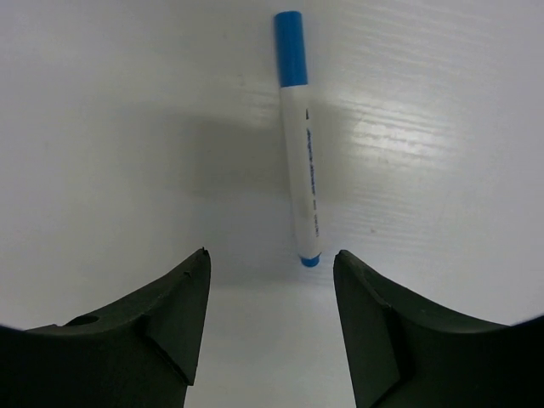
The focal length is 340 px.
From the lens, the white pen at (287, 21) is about 0.14 m away.
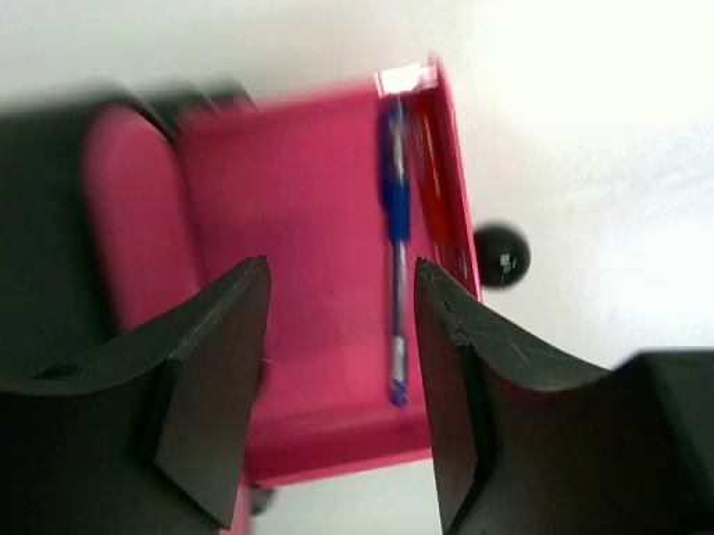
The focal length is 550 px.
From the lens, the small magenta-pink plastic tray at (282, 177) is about 0.24 m away.
